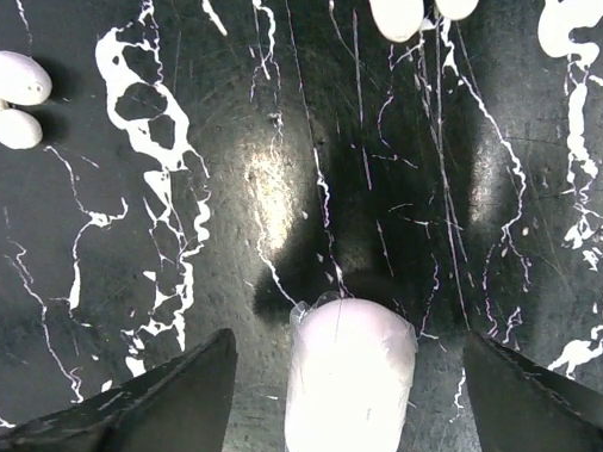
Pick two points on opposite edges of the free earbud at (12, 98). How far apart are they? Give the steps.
Actual size ≈ 2.8 cm
Endpoints: (5, 145), (19, 54)
Size in pixels = √((19 - 5)² + (145 - 54)²) = 92 px
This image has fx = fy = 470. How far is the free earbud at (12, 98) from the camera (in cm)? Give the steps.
Distance from the camera = focal length × actual size / size in pixels = 470 × 2.8 / 92 = 14.3 cm
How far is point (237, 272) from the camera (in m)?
0.161
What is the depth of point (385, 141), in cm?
14.0
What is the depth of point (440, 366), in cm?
16.3
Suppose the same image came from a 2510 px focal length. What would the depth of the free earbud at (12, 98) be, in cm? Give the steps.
Distance from the camera = focal length × actual size / size in pixels = 2510 × 2.8 / 92 = 76.4 cm
